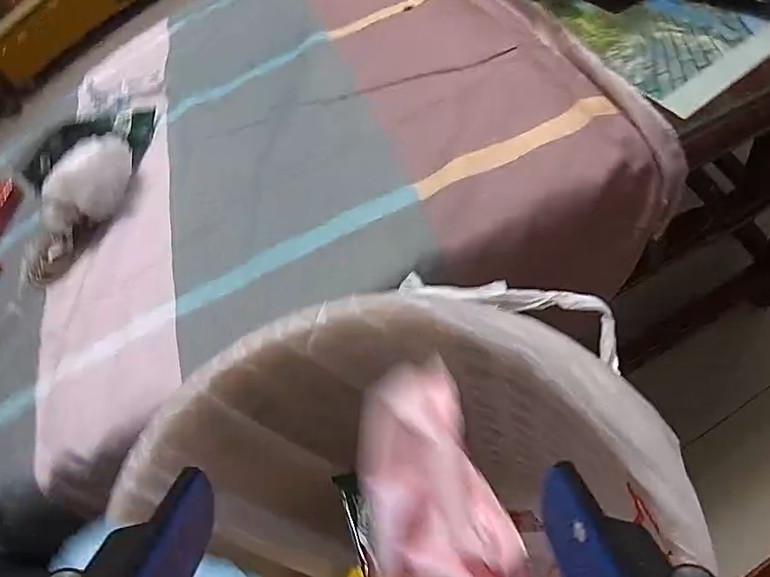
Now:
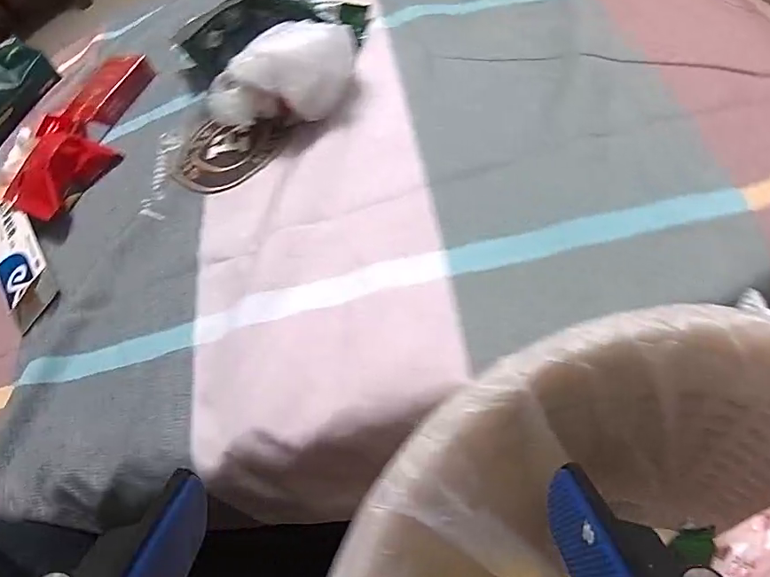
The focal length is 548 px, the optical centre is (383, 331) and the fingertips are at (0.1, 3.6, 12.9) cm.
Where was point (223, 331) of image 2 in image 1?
[50, 387]
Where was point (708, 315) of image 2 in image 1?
[348, 305]
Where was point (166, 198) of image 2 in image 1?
[22, 295]
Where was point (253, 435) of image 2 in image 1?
[66, 457]
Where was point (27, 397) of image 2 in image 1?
out of view
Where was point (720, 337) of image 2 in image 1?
[357, 322]
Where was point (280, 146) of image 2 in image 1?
[89, 241]
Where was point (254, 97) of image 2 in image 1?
[63, 210]
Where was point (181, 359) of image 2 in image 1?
[29, 412]
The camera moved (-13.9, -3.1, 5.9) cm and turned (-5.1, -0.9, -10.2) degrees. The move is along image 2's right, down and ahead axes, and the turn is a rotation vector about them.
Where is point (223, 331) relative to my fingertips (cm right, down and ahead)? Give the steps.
Match in image 1: (50, 387)
Lens distortion: too large to triangulate
Depth by eye: about 26.1 cm
Right of the camera: about -7.9 cm
Down from the camera: about 0.0 cm
Offset = (right, down, depth) - fingertips = (-7.9, 0.0, 26.1) - (0.1, 3.6, 12.9) = (-8.0, -3.6, 13.2) cm
Between the fingers? no
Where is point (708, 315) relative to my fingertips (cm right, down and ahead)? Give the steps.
Match in image 1: (348, 305)
Lens distortion: too large to triangulate
Depth by eye: about 19.3 cm
Right of the camera: about 13.1 cm
Down from the camera: about -0.7 cm
Offset = (right, down, depth) - fingertips = (13.1, -0.7, 19.3) - (0.1, 3.6, 12.9) = (13.0, -4.3, 6.4) cm
Between the fingers? no
